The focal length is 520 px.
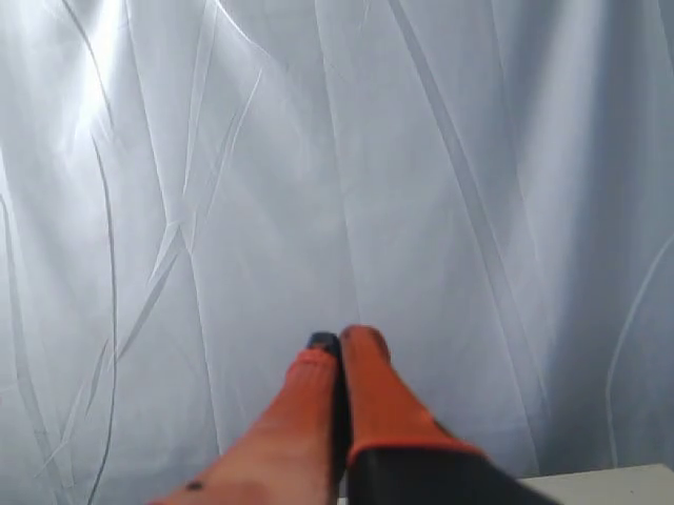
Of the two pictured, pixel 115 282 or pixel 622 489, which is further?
pixel 115 282

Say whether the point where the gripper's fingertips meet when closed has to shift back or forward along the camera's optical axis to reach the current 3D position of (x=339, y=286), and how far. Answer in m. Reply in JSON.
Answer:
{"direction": "forward", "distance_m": 0.668}

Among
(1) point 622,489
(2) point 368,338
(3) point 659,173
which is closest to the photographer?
(2) point 368,338

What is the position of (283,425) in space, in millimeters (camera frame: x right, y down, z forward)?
(-8, 30, 79)

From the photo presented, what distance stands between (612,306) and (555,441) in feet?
0.713

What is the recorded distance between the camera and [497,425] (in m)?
0.782

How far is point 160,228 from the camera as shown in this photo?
2.617 ft

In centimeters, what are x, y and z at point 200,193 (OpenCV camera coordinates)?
(-20.5, -5.7, 78.9)

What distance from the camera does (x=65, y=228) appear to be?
80.7 cm

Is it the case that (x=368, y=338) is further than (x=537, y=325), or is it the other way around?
(x=537, y=325)

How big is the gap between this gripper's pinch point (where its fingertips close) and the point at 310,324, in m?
0.685

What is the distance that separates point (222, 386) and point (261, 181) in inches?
12.74

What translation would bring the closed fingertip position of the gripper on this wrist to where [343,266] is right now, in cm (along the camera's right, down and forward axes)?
(1.1, 2.1, 66.5)

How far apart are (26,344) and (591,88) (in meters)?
0.933

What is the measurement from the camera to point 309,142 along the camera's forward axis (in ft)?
2.535

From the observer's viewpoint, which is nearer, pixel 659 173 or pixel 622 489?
pixel 622 489

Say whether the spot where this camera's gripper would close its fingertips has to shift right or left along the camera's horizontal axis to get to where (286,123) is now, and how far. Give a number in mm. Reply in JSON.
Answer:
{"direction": "left", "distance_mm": 74}

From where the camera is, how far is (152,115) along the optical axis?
78.4 centimetres

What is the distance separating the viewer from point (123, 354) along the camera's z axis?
81.4 cm

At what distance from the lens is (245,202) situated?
786 mm

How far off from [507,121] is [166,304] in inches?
22.80

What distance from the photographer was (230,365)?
0.804m

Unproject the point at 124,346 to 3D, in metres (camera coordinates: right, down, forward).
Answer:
(-0.328, 0.181, 0.814)

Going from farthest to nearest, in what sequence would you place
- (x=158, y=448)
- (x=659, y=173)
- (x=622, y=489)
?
(x=158, y=448)
(x=659, y=173)
(x=622, y=489)

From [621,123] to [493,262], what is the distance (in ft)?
0.869

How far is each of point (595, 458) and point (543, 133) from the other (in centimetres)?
48.7

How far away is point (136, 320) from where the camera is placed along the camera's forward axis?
0.810 m
